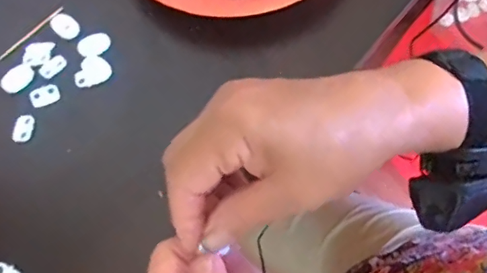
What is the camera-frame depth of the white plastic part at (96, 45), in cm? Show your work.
Opposite edges: (77, 49), (111, 41)
Physical size across the line of sight: about 2.6 cm
Apparent size = sqrt((111 - 77)^2 + (49 - 41)^2) = 35 px
Focal length: about 490 px
Distance from the camera = focal length * physical size / apparent size = 490 * 2.6 / 35 = 36.4 cm
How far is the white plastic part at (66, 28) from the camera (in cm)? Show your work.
Opposite edges: (54, 16), (76, 37)
Physical size across the line of sight: about 2.3 cm
Apparent size = sqrt((76 - 54)^2 + (37 - 16)^2) = 30 px
Distance from the camera = focal length * physical size / apparent size = 490 * 2.3 / 30 = 37.6 cm
